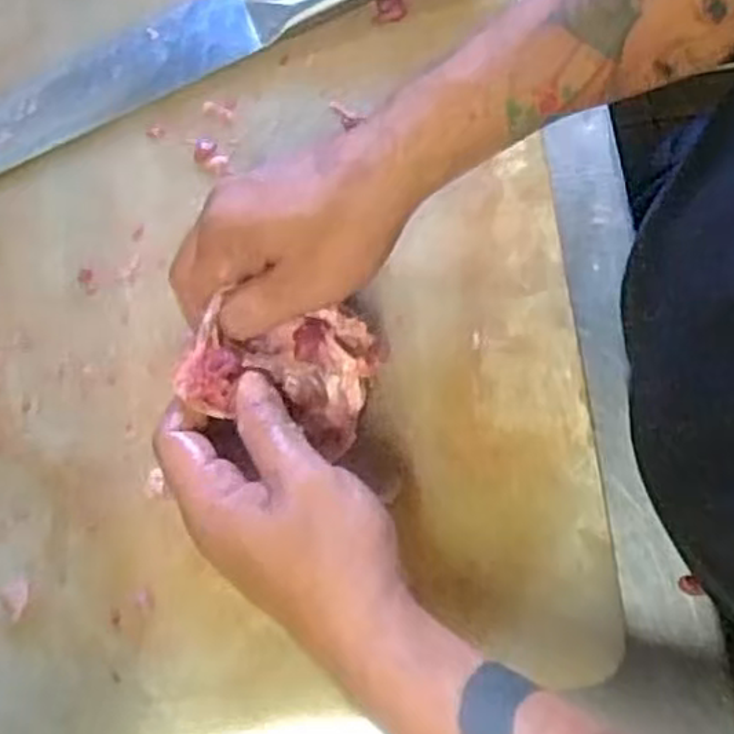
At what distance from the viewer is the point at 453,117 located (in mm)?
362

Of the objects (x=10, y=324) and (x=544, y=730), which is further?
(x=10, y=324)

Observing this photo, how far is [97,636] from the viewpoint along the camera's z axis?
44.9cm

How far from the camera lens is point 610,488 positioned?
1.528 feet

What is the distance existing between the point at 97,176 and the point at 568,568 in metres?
0.30

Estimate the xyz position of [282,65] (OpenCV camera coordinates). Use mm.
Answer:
(-45, -161, 479)

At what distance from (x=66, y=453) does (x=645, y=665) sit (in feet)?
0.96

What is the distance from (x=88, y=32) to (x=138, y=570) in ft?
0.91

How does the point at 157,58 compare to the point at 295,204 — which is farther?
the point at 157,58

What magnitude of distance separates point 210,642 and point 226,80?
276mm

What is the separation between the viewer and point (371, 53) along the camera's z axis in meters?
0.48

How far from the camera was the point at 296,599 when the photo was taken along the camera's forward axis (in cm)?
36.6

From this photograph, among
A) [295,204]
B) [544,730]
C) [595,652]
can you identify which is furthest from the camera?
[595,652]

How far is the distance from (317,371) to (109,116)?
7.31 inches

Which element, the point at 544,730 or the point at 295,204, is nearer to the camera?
the point at 544,730

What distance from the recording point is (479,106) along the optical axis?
359 mm

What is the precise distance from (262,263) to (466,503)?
152 millimetres

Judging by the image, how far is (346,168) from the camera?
376 mm

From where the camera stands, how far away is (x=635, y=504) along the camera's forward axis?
0.46 m

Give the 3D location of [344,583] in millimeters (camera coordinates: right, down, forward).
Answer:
(-7, 80, 366)

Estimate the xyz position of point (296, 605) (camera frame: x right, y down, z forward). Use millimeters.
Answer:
(-25, 87, 366)

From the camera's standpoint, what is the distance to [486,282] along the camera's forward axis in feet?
1.52

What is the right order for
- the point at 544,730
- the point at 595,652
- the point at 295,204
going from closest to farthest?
the point at 544,730, the point at 295,204, the point at 595,652
